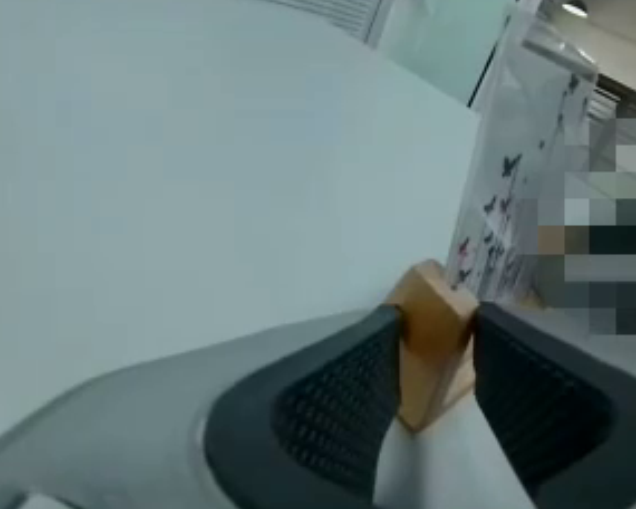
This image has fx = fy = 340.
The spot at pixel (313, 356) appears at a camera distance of 3.6 inches.
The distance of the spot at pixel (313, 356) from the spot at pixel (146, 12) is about 23.2 inches.
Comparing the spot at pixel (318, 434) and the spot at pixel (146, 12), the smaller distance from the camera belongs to the spot at pixel (318, 434).
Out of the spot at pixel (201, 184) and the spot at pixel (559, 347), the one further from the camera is the spot at pixel (201, 184).
